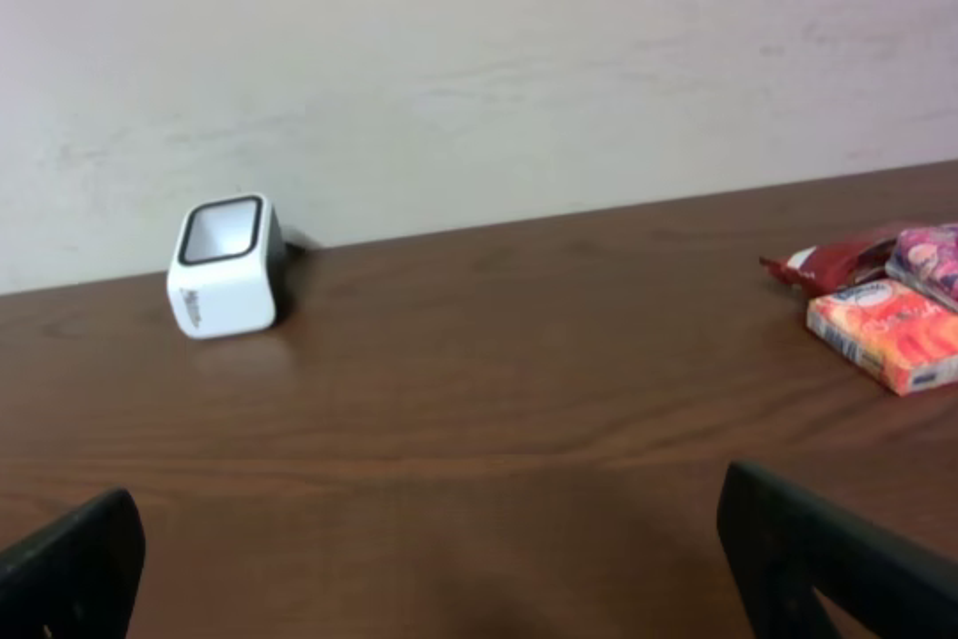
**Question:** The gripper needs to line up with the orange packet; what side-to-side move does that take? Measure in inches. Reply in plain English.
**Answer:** The side-to-side move that centers the gripper on the orange packet is 10.8 inches right.

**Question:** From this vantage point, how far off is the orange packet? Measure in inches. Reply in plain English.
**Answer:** The distance between the lens and the orange packet is 12.3 inches.

